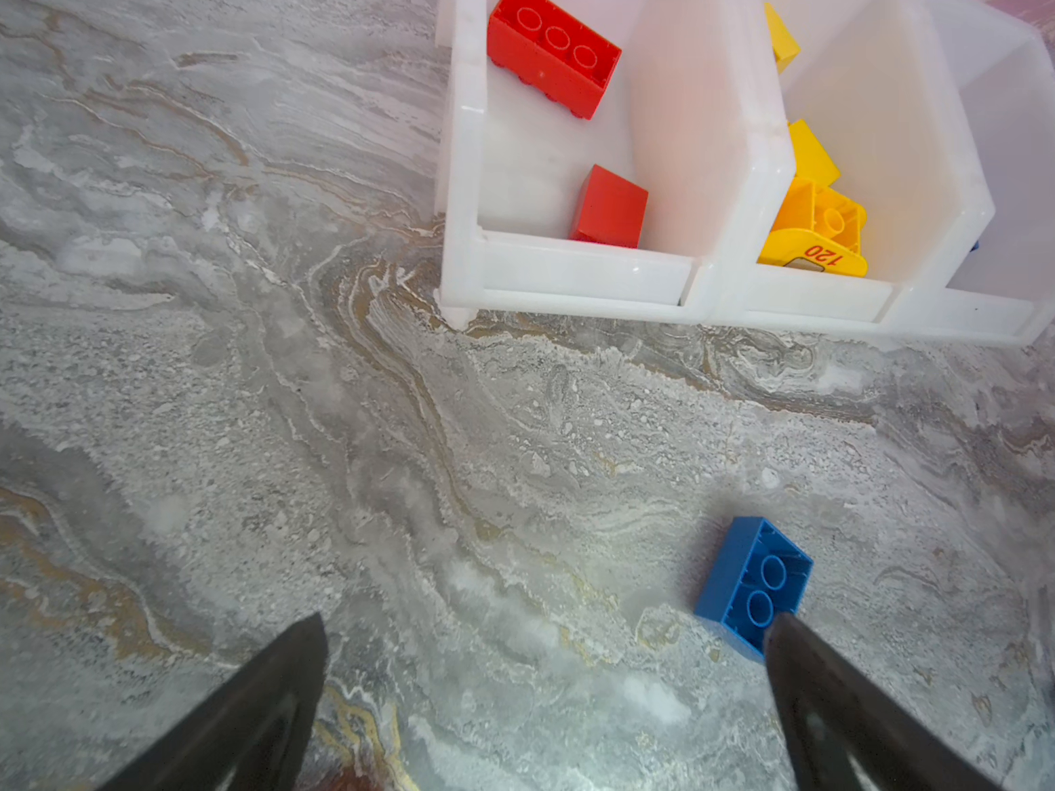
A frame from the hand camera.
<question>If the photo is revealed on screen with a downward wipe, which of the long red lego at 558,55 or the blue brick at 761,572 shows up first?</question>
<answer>The long red lego</answer>
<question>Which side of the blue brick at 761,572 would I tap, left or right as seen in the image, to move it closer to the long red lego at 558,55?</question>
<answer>Right</answer>
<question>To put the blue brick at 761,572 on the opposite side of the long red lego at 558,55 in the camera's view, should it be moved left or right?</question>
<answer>Left</answer>
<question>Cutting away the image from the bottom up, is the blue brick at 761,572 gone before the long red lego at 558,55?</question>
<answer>Yes</answer>
